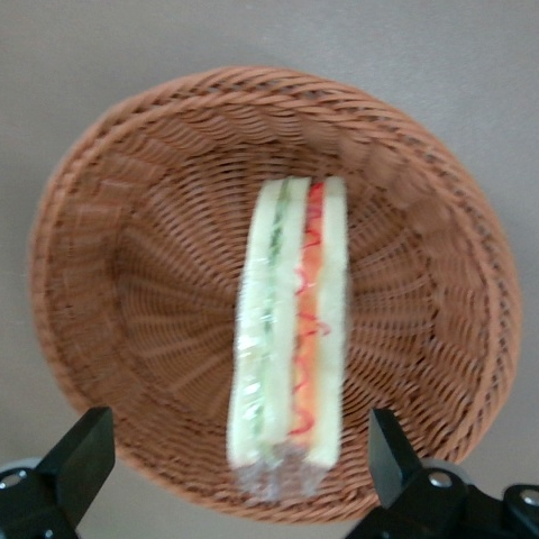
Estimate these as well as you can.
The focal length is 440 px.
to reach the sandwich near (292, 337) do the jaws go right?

Yes

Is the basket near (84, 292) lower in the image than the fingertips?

No.

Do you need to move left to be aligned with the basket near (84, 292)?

Yes

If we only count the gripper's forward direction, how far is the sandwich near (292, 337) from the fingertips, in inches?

About 1.8 in, forward only.

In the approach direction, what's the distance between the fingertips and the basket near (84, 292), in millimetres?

138 mm.

